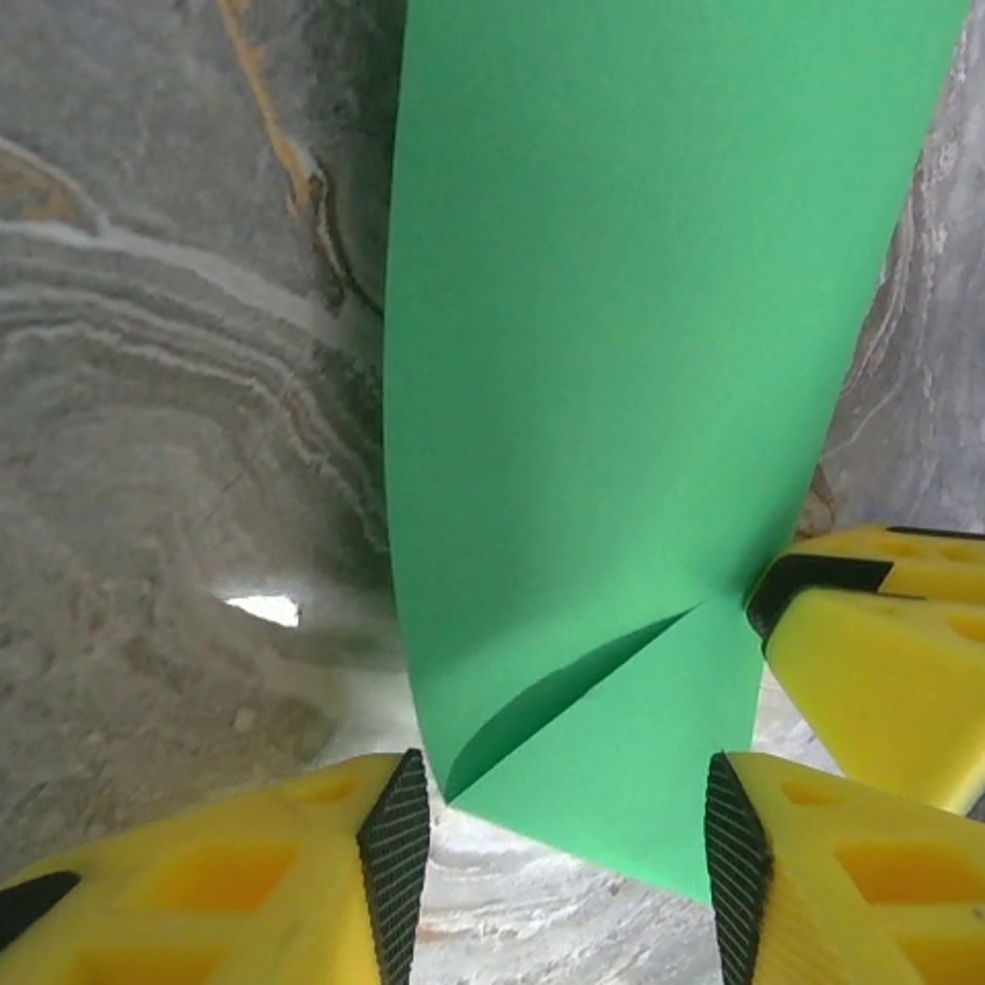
Are the gripper fingertips closer than 1.3 in to the green paper located at (652, 192)? (Y/N)
N
